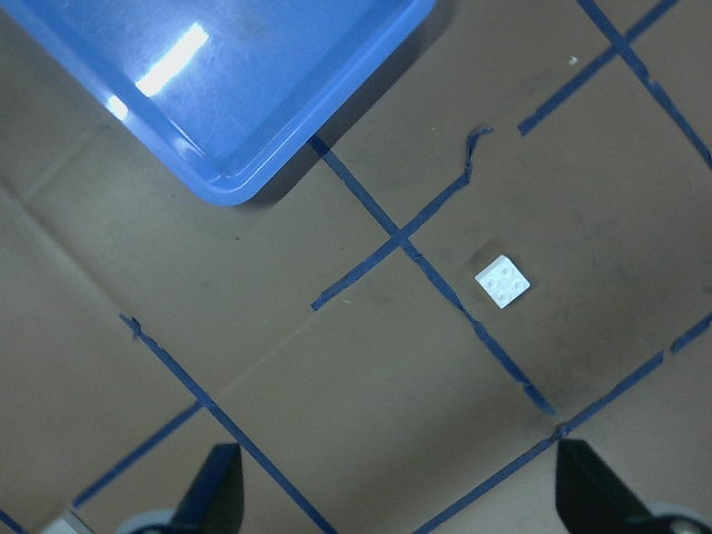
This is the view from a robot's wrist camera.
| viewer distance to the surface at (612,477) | 122 millimeters. |
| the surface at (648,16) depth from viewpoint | 417 millimeters. |
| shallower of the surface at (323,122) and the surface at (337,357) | The surface at (323,122). |
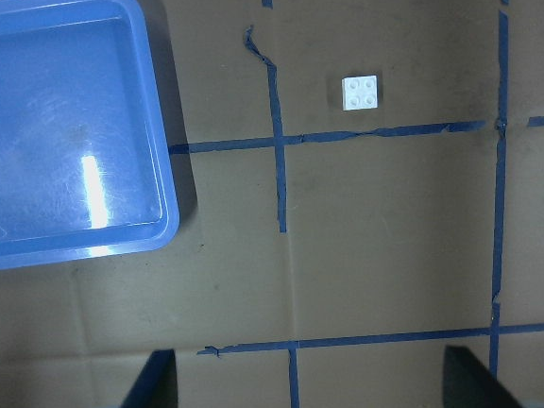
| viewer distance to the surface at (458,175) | 475 millimeters. |
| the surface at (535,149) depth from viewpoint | 469 millimeters. |
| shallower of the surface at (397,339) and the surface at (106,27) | The surface at (106,27). |
